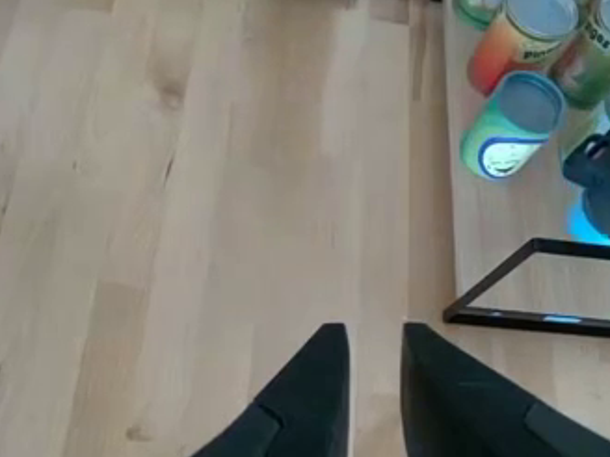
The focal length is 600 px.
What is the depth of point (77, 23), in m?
0.64
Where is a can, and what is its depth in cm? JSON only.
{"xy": [519, 117], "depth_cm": 51.1}
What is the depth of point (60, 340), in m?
0.51
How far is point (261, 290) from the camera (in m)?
0.55
